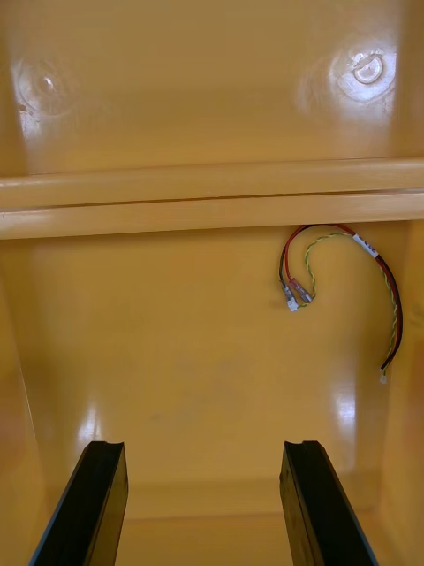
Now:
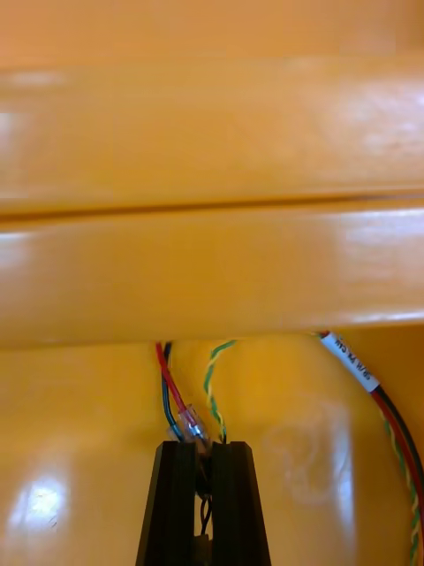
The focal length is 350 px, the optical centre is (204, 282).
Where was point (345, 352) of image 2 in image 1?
[363, 241]
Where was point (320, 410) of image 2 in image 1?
[352, 268]
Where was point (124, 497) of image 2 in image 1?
[266, 306]
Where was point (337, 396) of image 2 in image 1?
[360, 262]
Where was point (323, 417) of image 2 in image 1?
[353, 272]
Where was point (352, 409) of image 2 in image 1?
[366, 268]
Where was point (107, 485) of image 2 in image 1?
[259, 300]
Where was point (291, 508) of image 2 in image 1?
[337, 313]
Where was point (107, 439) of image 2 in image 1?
[260, 280]
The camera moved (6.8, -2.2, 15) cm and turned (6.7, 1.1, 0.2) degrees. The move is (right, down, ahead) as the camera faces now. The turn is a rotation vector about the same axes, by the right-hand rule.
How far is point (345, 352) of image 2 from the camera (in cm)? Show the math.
Match in image 1: (363, 241)
Lens distortion: small
Without the rotation = (363, 241) rotated by (-6.7, -1.1, -0.2) degrees = (354, 282)
Shift in y = 282 - 352 = -70 px
Pixels from centre = 282 - 282 = 0 px
Depth = (focal length · move down - pixels from centre · move ahead) / shift = (350 · (-2.2) - 0 · 15) / (-70) = (-770 - 0) / (-70) = -770 / (-70) = 11.0 cm
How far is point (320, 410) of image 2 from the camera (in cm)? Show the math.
Match in image 1: (352, 268)
Lens distortion: small
Without the rotation = (352, 268) rotated by (-6.7, -1.1, -0.2) degrees = (344, 308)
Shift in y = 308 - 410 = -102 px
Pixels from centre = 308 - 282 = 26 px
Depth = (focal length · move down - pixels from centre · move ahead) / shift = (350 · (-2.2) - 26 · 15) / (-102) = (-770 - 390) / (-102) = -1160 / (-102) = 11.4 cm
